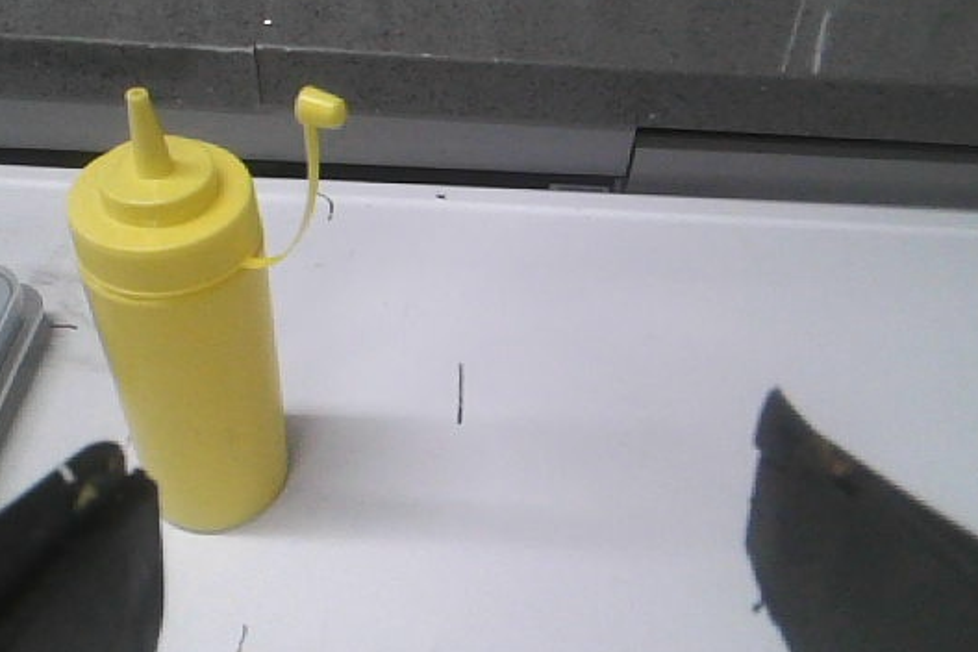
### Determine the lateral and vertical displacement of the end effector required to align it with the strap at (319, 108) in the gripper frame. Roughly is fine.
left by 3cm, up by 2cm

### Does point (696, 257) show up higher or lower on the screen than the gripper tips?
higher

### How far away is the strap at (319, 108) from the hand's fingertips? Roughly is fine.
15cm

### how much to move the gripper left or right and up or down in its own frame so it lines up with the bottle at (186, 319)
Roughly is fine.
left by 9cm, down by 6cm

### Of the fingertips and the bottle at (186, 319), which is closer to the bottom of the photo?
the fingertips

